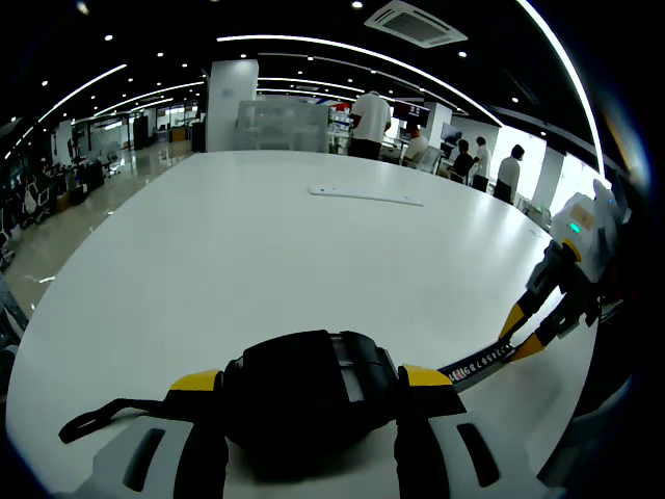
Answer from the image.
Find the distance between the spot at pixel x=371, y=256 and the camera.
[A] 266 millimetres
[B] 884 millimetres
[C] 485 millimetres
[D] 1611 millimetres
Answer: A
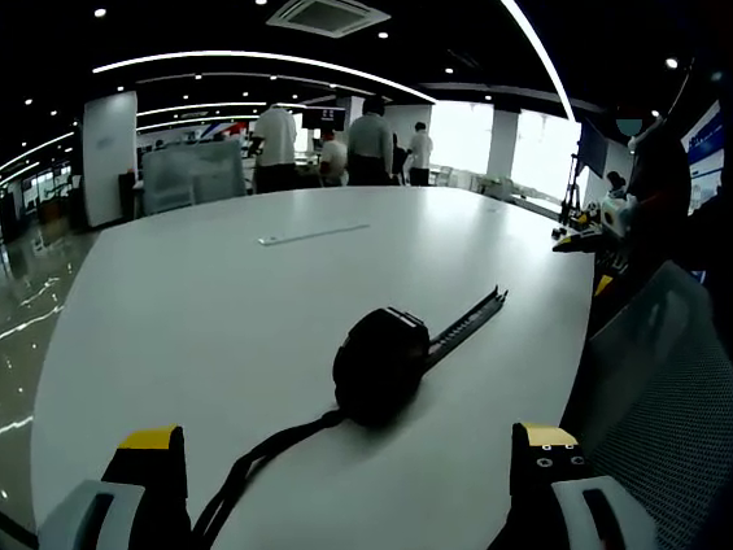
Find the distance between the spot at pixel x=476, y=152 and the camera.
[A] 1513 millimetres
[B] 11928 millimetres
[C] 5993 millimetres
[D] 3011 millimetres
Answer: C
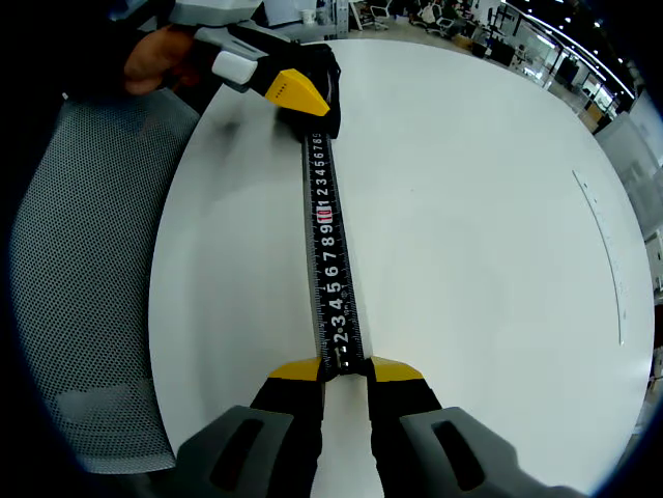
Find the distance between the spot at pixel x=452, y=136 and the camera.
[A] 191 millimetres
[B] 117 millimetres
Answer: A
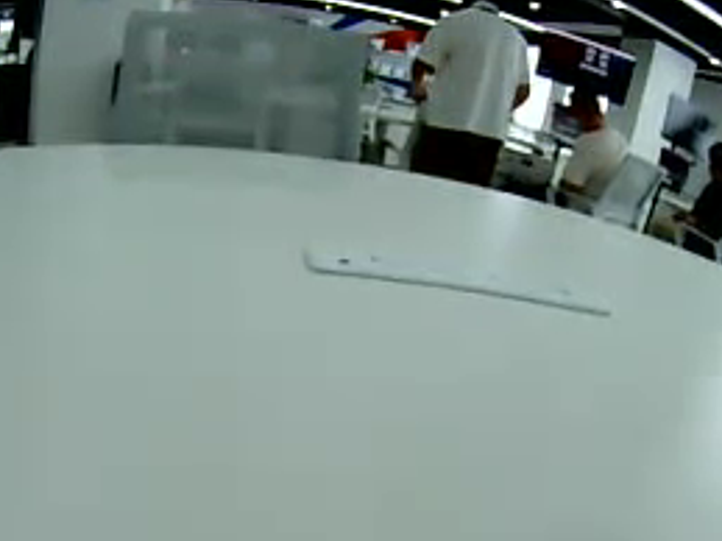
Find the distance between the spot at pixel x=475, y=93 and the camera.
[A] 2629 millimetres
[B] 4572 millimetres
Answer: A
